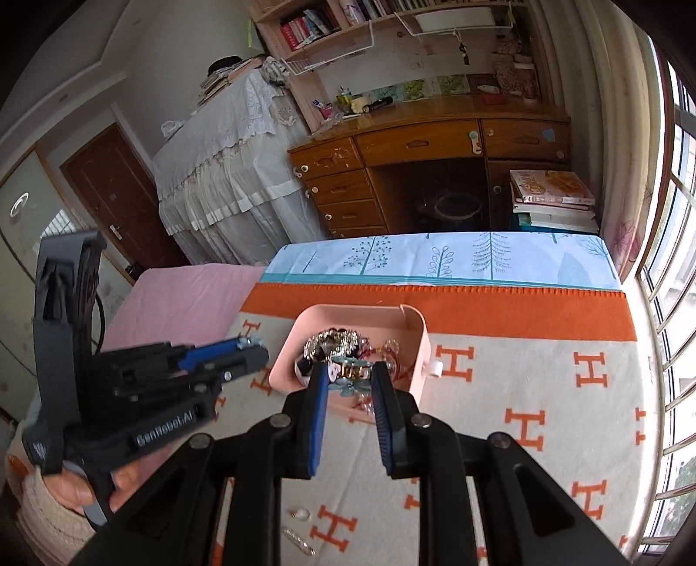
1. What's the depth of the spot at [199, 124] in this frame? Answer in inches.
47 in
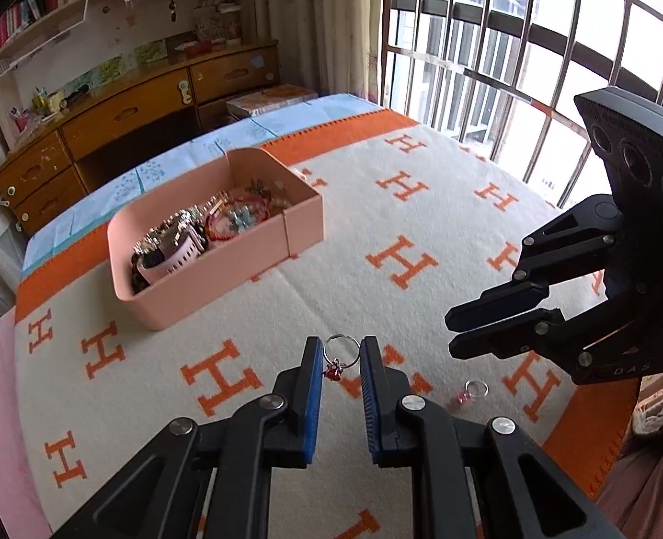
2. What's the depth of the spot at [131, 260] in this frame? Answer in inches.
9 in
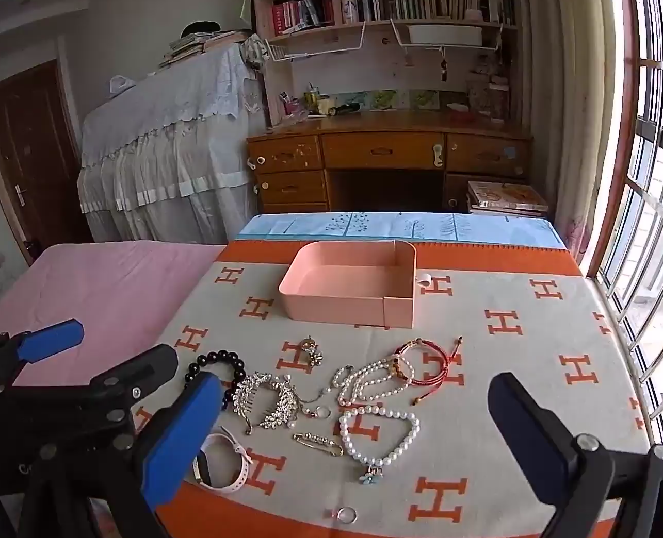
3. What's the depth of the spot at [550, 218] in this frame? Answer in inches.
33 in
